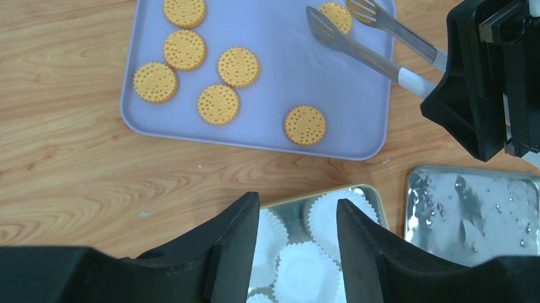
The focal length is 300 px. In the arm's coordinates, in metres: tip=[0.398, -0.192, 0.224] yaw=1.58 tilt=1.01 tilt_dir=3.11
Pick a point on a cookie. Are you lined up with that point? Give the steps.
Cookie: pixel (238, 65)
Spot straight below the gripper: (286, 204)
Gap right in the picture: about -0.061 m
Gap up in the picture: about 0.160 m
Picture right, in the arm's axes = (cos(yaw), sin(yaw)) = (cos(1.58), sin(1.58)) = (-0.009, 1.000)
Picture up, in the arm's axes = (-sin(yaw), cos(yaw)) = (-1.000, -0.009)
Move = gap right * picture right + gap up * picture up = -0.061 * (-0.009, 1.000) + 0.160 * (-1.000, -0.009) = (-0.159, -0.062) m
Goal = tip + move = (0.398, -0.192) + (-0.159, -0.062) = (0.239, -0.254) m
Length of the move = sqrt((-0.159)^2 + (-0.062)^2) = 0.171 m
Lined up (within 0.02 m)? 0.171 >= 0.02, so no
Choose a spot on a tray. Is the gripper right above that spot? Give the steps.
Tray: pixel (481, 217)
Spot straight below the gripper: (286, 204)
Gap right in the picture: about 0.243 m
Gap up in the picture: about -0.010 m
Picture right, in the arm's axes = (cos(yaw), sin(yaw)) = (cos(1.58), sin(1.58)) = (-0.009, 1.000)
Picture up, in the arm's axes = (-sin(yaw), cos(yaw)) = (-1.000, -0.009)
Move = gap right * picture right + gap up * picture up = 0.243 * (-0.009, 1.000) + (-0.010) * (-1.000, -0.009) = (0.008, 0.243) m
Goal = tip + move = (0.398, -0.192) + (0.008, 0.243) = (0.406, 0.051) m
Length of the move = sqrt(0.008^2 + 0.243^2) = 0.243 m
Lined up (within 0.02 m)? 0.243 >= 0.02, so no
